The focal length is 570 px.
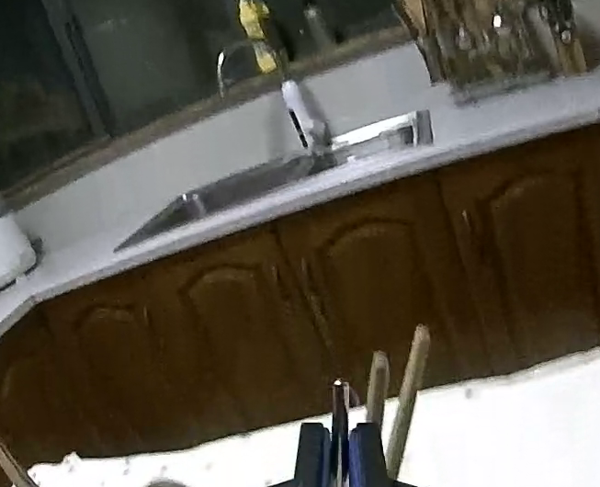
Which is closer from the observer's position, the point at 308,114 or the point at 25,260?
the point at 308,114

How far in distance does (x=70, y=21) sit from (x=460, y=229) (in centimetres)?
162.2

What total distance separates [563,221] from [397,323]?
43.9cm

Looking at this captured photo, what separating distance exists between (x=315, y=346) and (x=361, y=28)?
3.365 ft

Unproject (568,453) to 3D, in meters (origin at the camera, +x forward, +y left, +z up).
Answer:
(0.349, -0.190, -0.147)

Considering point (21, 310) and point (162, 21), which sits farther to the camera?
point (162, 21)

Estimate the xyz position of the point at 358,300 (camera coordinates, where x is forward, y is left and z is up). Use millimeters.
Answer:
(1255, -131, -128)

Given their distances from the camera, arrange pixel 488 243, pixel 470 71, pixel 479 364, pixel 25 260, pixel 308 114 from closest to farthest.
1. pixel 488 243
2. pixel 479 364
3. pixel 470 71
4. pixel 308 114
5. pixel 25 260

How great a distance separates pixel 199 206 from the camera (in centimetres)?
161.6

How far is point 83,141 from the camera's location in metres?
2.031

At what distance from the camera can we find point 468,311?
48.34 inches

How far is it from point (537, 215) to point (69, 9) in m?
1.763

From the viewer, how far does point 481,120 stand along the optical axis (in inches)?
48.82

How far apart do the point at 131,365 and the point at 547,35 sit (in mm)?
1434

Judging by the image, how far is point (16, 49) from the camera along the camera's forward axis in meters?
1.949

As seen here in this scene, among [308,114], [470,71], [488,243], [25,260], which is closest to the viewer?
[488,243]

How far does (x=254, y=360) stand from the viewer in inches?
53.29

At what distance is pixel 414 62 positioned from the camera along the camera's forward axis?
158.3cm

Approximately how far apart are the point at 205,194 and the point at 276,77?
41.3 cm

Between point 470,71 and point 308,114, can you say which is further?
point 308,114

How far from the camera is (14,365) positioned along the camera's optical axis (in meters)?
1.297

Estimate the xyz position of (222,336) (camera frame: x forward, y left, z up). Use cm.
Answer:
(134.5, 18.7, -22.3)

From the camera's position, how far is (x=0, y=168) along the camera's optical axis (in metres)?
2.119
